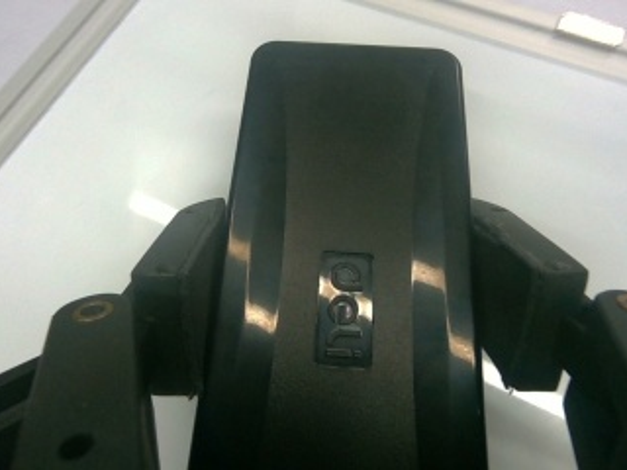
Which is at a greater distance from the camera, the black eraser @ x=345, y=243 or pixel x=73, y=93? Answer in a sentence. My answer is pixel x=73, y=93.
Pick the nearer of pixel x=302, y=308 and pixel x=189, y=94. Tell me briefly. pixel x=302, y=308
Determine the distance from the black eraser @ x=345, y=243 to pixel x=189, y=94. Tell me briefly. About 8.6 cm, straight-line.
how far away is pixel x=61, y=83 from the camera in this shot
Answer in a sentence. It's roughly 13.4 cm from the lens.
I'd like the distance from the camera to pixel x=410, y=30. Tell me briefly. Around 14.3 cm.
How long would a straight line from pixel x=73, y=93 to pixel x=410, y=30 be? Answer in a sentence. I get 11.3 cm.
